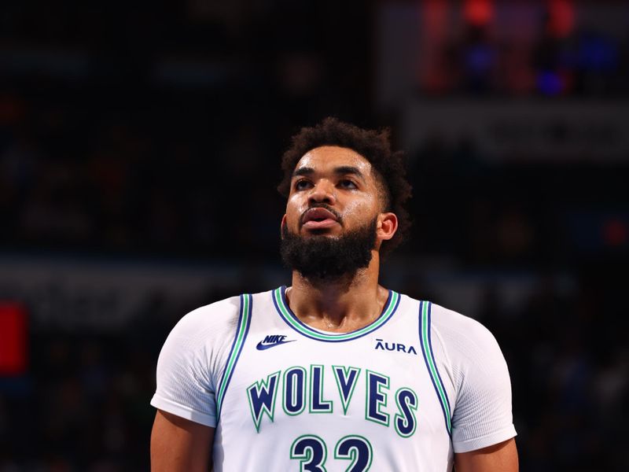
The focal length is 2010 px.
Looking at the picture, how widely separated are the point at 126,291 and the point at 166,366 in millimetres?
16308

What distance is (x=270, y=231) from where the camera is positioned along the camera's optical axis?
24141 millimetres

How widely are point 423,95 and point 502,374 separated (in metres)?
22.3

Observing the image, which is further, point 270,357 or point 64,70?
point 64,70

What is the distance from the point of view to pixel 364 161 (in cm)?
760

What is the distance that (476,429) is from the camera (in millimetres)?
6863

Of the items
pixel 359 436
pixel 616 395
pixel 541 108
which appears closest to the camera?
pixel 359 436

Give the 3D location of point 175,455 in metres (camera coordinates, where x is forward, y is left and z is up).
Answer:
(6.80, 0.47, -0.74)

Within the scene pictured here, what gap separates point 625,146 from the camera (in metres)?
29.0

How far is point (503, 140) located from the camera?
28.6 metres

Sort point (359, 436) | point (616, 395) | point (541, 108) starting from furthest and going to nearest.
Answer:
point (541, 108) → point (616, 395) → point (359, 436)

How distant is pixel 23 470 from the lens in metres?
18.9

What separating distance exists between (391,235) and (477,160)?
19476 millimetres

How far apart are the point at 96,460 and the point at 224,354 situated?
12.2 metres

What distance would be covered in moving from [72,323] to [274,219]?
118 inches

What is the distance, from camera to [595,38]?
101 feet

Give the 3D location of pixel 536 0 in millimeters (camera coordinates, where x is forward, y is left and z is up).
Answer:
(31516, -3485, 3694)

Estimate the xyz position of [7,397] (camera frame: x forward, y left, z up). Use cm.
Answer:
(1969, 301, -158)

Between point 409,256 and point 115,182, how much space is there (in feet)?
12.9

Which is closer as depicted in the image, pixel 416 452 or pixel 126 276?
pixel 416 452

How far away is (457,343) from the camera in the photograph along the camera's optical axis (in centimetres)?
702

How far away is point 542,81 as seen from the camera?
3055 cm

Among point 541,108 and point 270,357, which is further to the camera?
point 541,108
